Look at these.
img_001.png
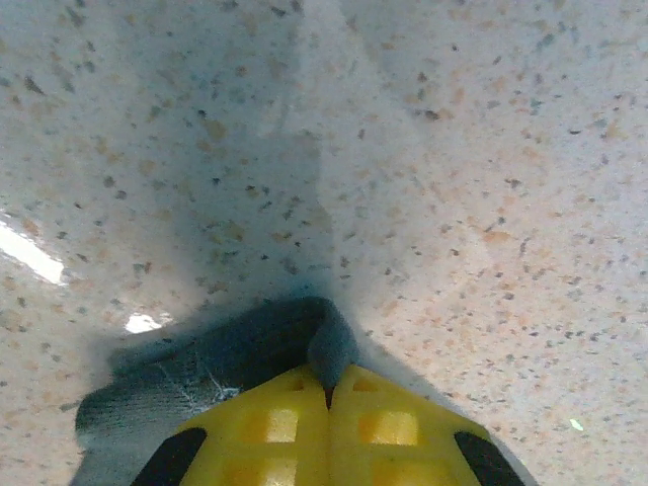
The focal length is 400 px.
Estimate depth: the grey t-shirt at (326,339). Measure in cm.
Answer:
Approximately 9.5 cm
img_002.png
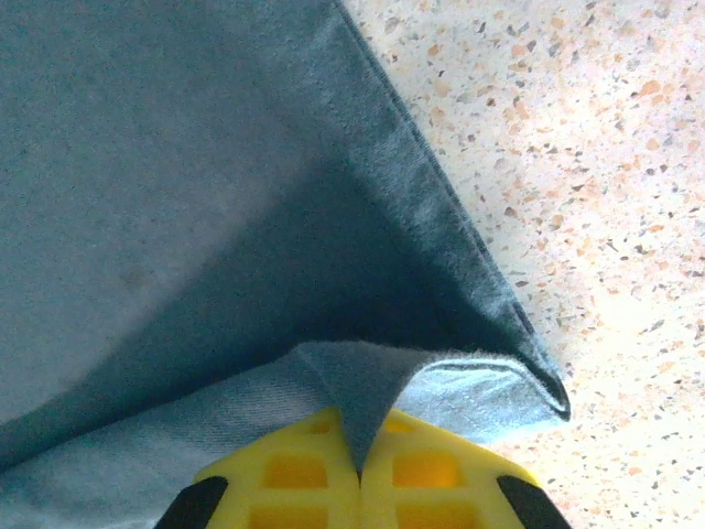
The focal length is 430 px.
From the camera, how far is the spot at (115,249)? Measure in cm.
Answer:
Approximately 16.3 cm
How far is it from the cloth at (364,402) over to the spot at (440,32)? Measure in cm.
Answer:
Approximately 9.7 cm
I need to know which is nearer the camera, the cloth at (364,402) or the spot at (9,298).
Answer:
The cloth at (364,402)
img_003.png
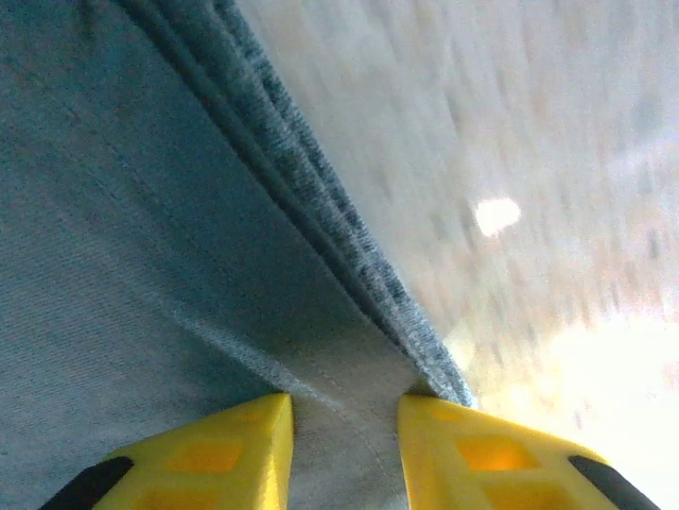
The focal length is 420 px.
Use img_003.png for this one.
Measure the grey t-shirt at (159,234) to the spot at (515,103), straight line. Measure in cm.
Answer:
Approximately 5.9 cm
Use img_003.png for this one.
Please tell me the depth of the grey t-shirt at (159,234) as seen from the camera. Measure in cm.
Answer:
Approximately 6.7 cm
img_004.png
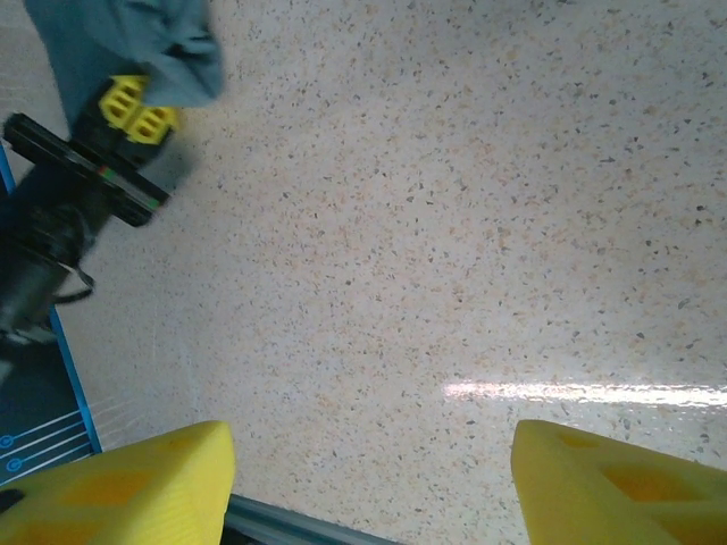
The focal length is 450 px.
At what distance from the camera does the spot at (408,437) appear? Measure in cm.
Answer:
Approximately 28.4 cm
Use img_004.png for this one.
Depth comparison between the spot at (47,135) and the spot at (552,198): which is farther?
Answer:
The spot at (47,135)
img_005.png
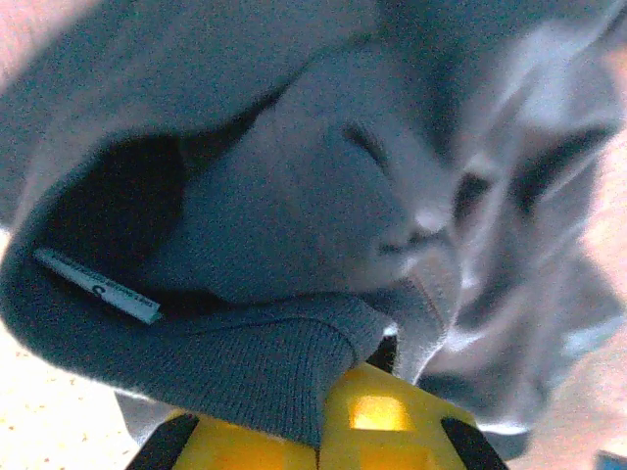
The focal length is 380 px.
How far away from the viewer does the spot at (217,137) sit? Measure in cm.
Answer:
Approximately 10.2 cm
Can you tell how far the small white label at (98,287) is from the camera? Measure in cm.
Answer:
Approximately 9.3 cm
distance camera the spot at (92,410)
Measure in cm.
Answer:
Approximately 16.5 cm
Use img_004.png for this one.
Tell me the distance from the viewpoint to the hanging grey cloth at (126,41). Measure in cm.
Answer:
Approximately 31.3 cm
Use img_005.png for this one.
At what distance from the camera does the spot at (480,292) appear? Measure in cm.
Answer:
Approximately 17.1 cm
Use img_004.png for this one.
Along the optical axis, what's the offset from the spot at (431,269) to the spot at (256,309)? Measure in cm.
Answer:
Approximately 10.2 cm
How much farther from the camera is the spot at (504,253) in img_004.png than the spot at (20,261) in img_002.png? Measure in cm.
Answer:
4.5 cm
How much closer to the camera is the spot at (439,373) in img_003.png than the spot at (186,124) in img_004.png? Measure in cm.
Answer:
26.0 cm
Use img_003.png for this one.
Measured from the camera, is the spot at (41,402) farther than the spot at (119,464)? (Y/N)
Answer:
Y
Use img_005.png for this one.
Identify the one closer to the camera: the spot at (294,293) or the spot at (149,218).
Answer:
The spot at (294,293)
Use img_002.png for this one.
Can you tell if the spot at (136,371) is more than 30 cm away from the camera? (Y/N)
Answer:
N
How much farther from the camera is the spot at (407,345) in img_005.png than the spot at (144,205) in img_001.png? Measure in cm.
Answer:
2.3 cm
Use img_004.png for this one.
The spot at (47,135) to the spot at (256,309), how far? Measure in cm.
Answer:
Approximately 17.7 cm
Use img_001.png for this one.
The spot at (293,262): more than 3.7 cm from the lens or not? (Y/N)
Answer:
Y
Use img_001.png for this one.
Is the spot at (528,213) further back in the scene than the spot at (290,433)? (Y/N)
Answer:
Y
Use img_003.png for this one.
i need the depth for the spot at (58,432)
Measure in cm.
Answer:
Approximately 9.0 cm
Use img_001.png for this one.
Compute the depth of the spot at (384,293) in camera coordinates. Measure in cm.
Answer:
Approximately 10.2 cm
